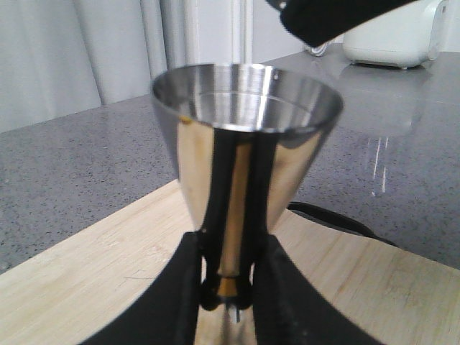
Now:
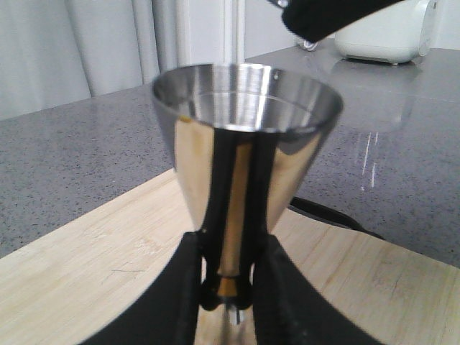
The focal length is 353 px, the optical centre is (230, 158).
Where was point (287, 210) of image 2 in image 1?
[296, 216]
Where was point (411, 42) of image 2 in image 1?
[420, 45]
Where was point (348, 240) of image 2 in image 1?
[360, 247]
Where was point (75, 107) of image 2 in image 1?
[87, 115]
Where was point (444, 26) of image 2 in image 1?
[453, 30]
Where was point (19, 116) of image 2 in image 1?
[32, 125]
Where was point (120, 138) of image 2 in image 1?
[131, 145]
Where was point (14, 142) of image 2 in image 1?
[28, 151]
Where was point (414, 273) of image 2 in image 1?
[427, 280]
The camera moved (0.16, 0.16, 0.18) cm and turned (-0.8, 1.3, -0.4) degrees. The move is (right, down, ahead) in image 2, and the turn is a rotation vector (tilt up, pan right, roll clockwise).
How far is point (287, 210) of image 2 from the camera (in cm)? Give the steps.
In image 1: (296, 216)
Lens distortion: small
Corrected for the turn = (296, 216) rotated by (0.8, -1.3, 0.4) degrees = (287, 211)
Shift in y = 211 − 210 = 1 px, too small to triangulate
Depth by eye ≈ 27.5 cm
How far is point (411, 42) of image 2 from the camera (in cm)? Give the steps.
In image 1: (420, 45)
Lens distortion: small
Corrected for the turn = (420, 45) rotated by (0.8, -1.3, 0.4) degrees = (411, 42)
Shift in x = 411 − 411 = 0 px, too small to triangulate
Depth by eye ≈ 77.5 cm
